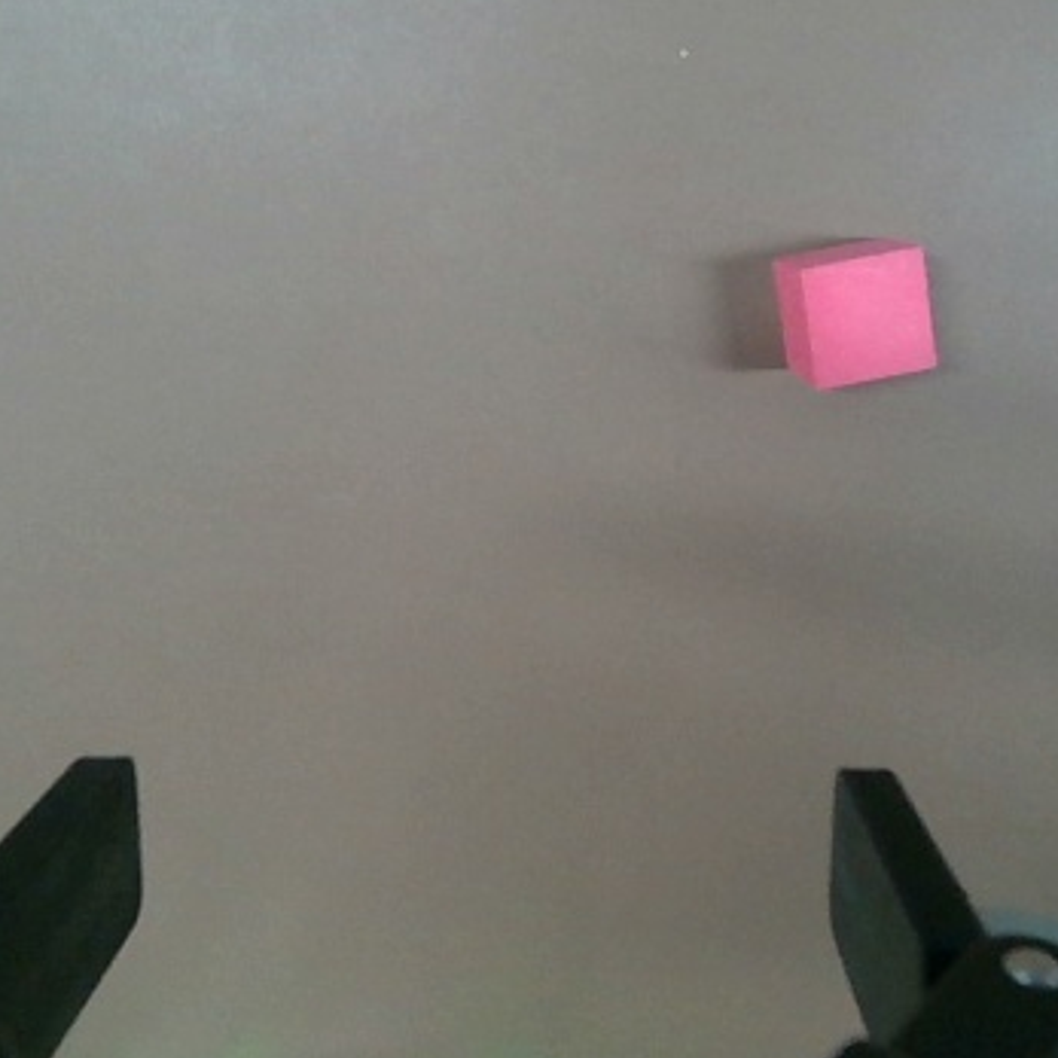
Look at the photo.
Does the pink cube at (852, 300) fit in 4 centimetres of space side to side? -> No
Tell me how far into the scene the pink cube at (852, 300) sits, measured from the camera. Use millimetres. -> 560 millimetres
